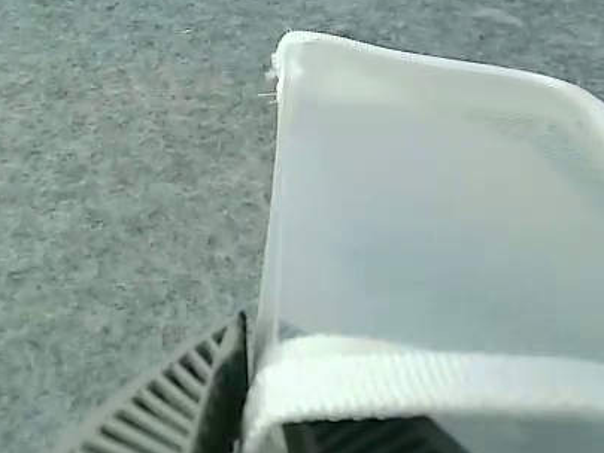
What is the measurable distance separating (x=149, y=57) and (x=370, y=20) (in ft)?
0.383

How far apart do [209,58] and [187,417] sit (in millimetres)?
269

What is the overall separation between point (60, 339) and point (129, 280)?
0.106ft

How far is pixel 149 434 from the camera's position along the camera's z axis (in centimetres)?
9.4

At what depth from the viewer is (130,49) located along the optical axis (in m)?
0.345

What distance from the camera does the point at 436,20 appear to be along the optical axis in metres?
0.355

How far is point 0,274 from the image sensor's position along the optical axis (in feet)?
0.878

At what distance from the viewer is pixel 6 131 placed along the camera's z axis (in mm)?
315

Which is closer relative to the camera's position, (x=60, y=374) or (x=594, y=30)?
(x=60, y=374)

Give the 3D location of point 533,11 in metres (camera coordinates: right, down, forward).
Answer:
(0.123, -0.115, 0.356)

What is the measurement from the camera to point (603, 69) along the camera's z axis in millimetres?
331

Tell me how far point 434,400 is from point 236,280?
0.561 ft

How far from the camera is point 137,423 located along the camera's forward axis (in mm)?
96

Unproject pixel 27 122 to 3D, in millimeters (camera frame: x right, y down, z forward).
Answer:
(-128, -48, 317)

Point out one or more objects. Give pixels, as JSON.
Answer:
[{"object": "pouch", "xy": [482, 204]}]

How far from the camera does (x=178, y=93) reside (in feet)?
1.070
